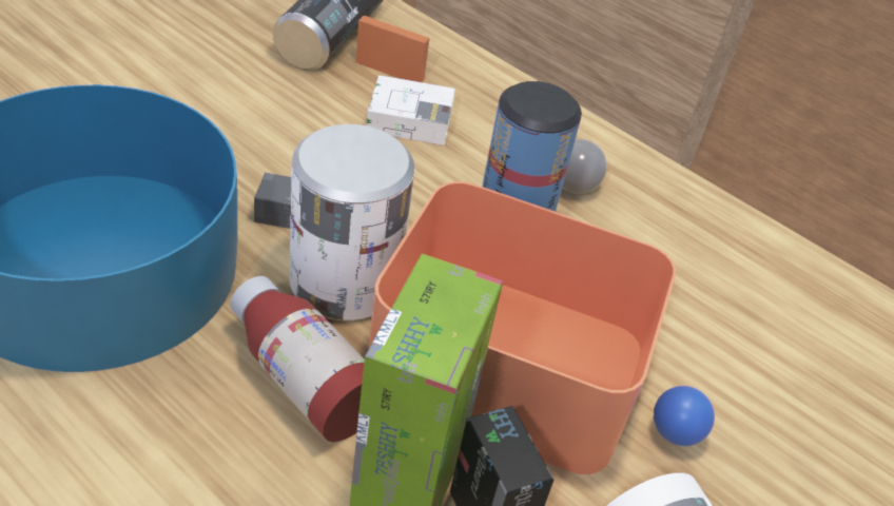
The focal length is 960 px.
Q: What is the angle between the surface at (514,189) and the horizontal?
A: Approximately 90°.
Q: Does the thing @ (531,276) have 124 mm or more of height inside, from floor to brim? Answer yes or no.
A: No.
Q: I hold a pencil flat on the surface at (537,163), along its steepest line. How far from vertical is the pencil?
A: Approximately 0°.
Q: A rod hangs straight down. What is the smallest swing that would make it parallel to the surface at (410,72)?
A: Approximately 0°.
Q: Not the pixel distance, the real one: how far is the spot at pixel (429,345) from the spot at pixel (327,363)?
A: Approximately 127 mm.
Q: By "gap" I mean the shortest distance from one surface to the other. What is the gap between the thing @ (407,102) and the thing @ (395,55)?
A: Approximately 27 mm.
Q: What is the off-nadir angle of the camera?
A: Approximately 47°.
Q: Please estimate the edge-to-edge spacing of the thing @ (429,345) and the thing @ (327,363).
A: Approximately 9 mm.
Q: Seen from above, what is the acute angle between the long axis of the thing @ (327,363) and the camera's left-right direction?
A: Approximately 49°.
